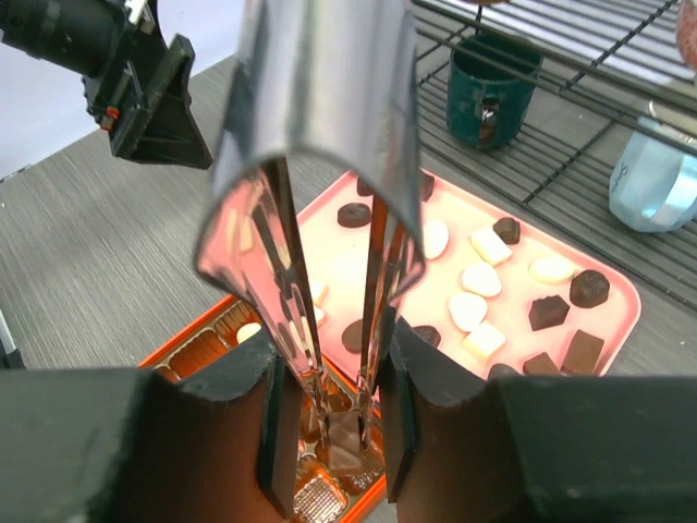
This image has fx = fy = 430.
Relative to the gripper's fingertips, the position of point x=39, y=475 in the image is lower.
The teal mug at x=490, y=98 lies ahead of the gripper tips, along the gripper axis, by 0.293 m.
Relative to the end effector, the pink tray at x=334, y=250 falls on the left.
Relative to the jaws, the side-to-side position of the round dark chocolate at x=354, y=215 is 0.006 m to the right.
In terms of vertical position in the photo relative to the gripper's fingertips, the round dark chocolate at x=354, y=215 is further up.
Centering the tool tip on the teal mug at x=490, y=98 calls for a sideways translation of 0.134 m to the right.
